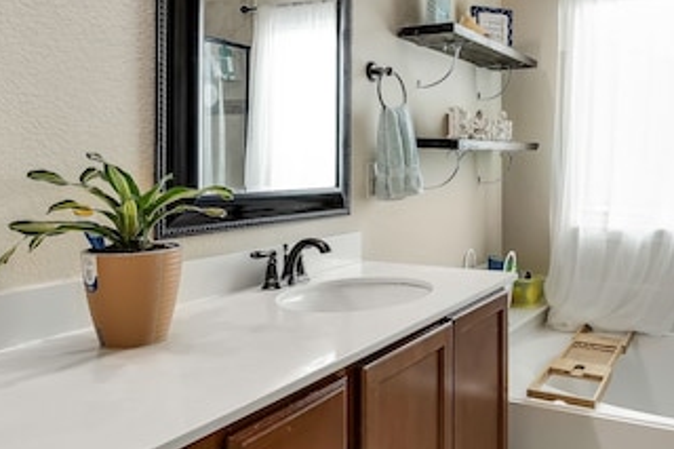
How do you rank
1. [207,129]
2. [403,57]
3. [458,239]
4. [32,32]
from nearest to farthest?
[32,32]
[207,129]
[403,57]
[458,239]

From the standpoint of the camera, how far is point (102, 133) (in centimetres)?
138

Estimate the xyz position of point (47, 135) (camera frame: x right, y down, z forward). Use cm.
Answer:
(-54, -18, 130)

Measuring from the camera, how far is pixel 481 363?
1646 millimetres

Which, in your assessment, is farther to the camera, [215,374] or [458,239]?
[458,239]

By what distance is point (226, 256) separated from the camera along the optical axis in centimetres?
165

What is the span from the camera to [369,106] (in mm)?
2147

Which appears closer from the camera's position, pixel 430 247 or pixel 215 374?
pixel 215 374

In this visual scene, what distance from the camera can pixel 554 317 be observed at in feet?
9.27

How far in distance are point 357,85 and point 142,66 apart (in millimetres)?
823

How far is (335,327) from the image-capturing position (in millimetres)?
1308

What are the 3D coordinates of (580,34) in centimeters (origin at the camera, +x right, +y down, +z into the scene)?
(116, -90, 268)

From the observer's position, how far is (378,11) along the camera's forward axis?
2.15 meters

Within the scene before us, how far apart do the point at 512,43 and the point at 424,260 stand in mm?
1220

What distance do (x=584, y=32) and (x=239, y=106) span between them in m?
1.85

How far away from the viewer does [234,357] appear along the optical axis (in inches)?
44.9

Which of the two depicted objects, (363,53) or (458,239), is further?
(458,239)

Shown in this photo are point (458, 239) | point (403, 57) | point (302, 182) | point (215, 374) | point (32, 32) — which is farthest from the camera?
point (458, 239)

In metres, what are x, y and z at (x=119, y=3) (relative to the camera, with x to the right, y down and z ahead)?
(-0.45, -0.48, 1.38)

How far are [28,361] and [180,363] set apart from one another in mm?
253

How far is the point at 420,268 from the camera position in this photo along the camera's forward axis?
6.42 ft

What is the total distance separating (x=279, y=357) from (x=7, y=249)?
546 millimetres

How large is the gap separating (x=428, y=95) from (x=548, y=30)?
92cm
